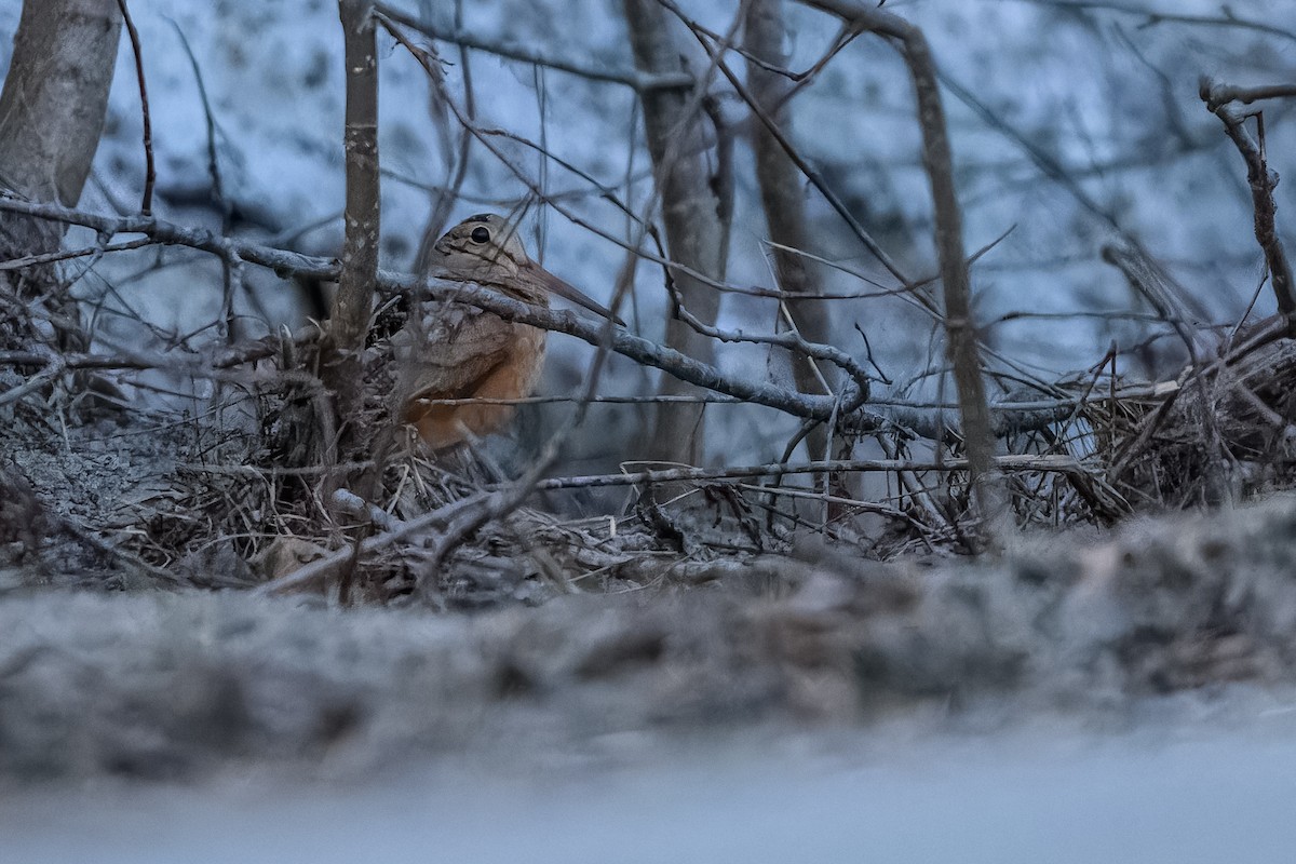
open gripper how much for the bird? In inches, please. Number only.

3

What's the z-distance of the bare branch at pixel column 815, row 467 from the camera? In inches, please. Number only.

34

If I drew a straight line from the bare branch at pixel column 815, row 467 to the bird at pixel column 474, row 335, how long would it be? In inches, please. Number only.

10

